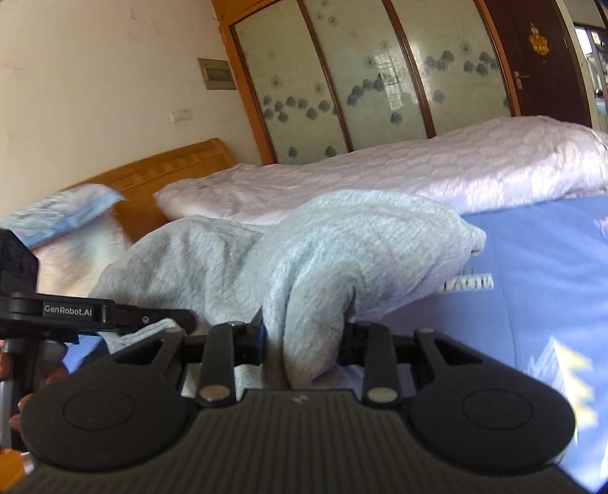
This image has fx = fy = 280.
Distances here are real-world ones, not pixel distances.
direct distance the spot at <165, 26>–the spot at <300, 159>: 1.585 metres
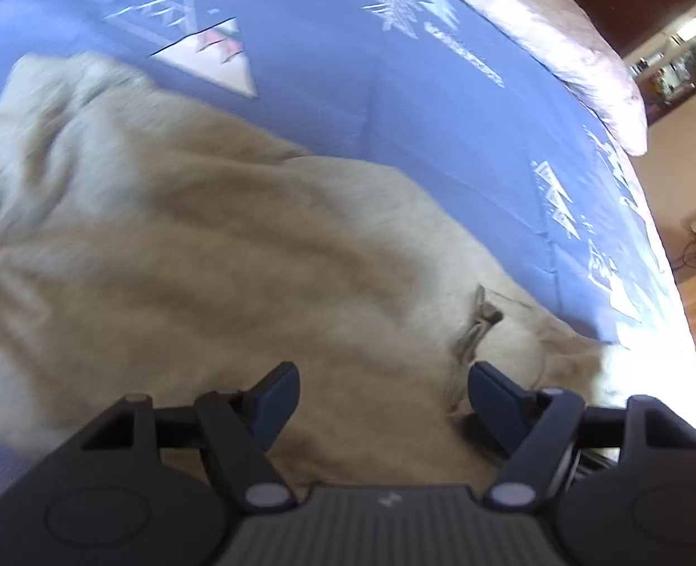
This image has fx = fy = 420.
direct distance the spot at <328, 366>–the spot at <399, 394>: 0.049 metres
